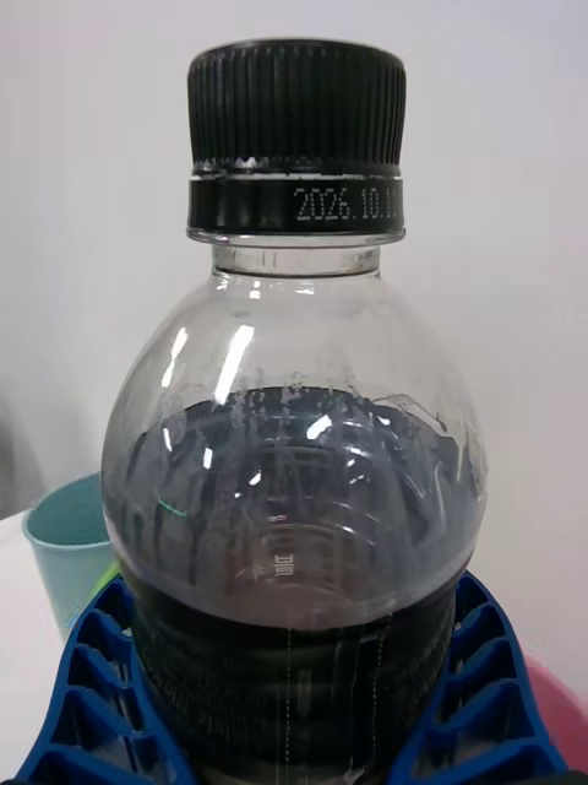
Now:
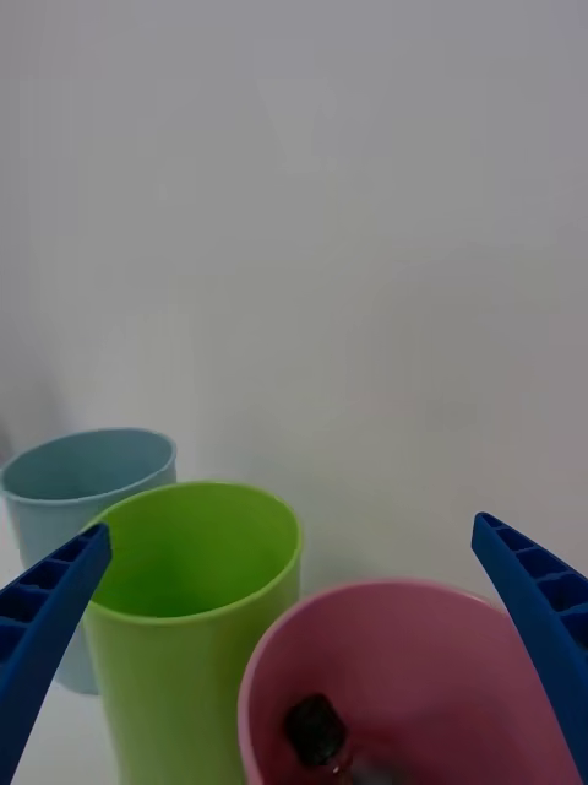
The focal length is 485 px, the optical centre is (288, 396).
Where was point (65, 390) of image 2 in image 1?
[86, 420]
